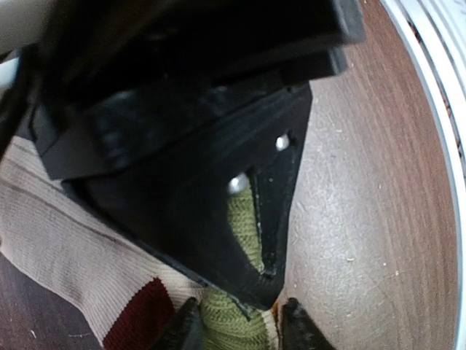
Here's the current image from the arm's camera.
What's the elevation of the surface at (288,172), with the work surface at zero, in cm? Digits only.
3.6
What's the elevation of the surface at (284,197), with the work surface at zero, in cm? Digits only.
3.3
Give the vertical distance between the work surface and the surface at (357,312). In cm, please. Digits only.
0.0
